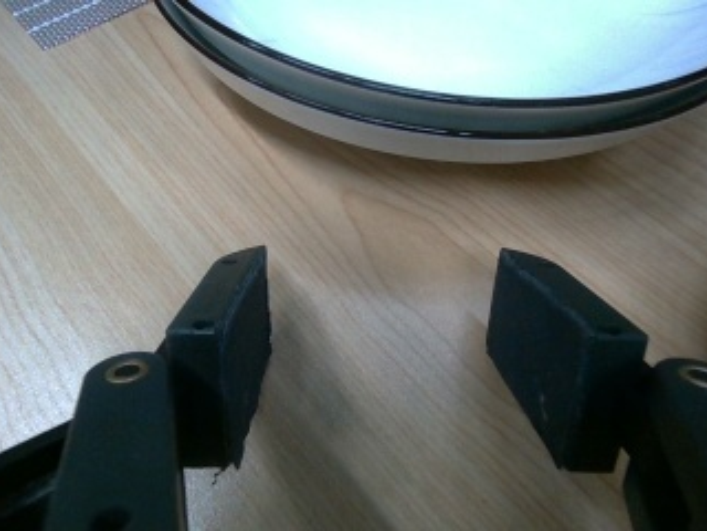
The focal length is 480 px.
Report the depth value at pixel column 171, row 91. 14.7 cm
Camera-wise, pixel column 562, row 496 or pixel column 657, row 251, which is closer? Pixel column 562, row 496
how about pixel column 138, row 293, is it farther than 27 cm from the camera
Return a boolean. False
